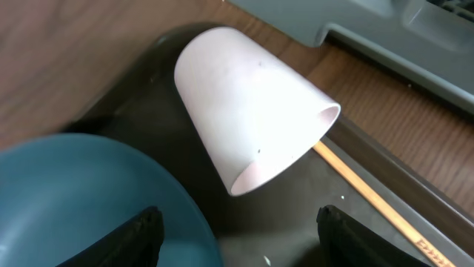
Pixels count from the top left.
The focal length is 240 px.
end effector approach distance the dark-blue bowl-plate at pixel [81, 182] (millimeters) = 63
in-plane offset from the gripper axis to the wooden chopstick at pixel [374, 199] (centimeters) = 9 to the right / 4 down
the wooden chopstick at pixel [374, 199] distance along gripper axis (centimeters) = 5
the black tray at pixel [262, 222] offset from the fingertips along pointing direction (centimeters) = 5
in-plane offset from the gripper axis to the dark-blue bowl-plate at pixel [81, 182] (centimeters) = 11 to the left / 3 down
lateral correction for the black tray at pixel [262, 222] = right
